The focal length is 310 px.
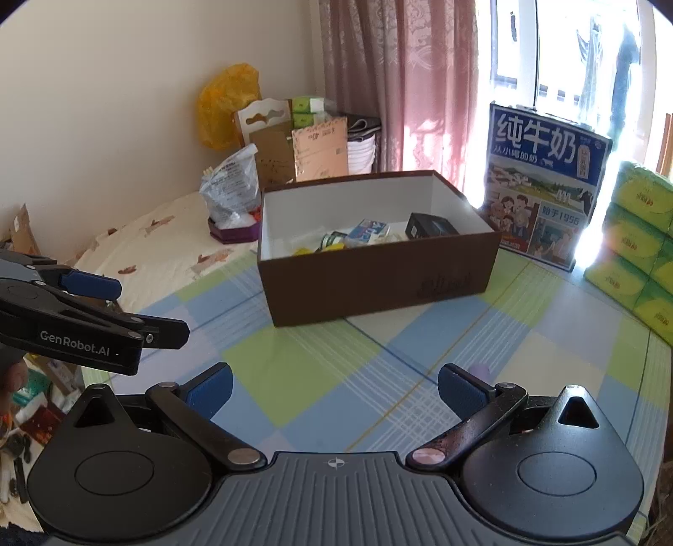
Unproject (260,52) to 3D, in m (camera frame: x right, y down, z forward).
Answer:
(-0.392, -1.324, 1.360)

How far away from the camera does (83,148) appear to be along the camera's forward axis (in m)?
1.052

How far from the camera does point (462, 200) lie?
48.6cm

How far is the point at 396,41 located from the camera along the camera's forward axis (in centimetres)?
111.8

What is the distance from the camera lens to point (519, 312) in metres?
0.425

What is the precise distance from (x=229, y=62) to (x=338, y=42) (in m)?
0.622

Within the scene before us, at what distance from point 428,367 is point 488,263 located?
0.603ft

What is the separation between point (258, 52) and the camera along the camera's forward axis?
4.435ft

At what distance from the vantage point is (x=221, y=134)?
4.380 ft

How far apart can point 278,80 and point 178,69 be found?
593 millimetres

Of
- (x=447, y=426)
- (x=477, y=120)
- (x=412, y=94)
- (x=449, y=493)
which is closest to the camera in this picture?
(x=449, y=493)

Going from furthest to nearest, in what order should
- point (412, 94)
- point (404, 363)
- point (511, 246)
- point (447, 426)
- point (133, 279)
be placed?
point (412, 94) > point (133, 279) > point (511, 246) > point (404, 363) > point (447, 426)

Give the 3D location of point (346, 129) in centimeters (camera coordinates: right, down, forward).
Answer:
(7.0, -72.0, 128.7)

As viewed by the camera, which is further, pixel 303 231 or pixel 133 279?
pixel 133 279

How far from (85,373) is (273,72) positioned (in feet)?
5.788

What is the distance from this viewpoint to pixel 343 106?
63.60 inches

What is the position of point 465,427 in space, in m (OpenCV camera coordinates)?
(0.033, 0.034, 0.067)

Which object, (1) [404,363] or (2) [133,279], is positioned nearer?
(1) [404,363]

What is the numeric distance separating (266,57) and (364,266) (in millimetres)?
1673

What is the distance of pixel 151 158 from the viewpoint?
52.31 inches

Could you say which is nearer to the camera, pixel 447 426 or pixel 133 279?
pixel 447 426

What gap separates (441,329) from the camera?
418 mm

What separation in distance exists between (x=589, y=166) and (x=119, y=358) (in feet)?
2.000
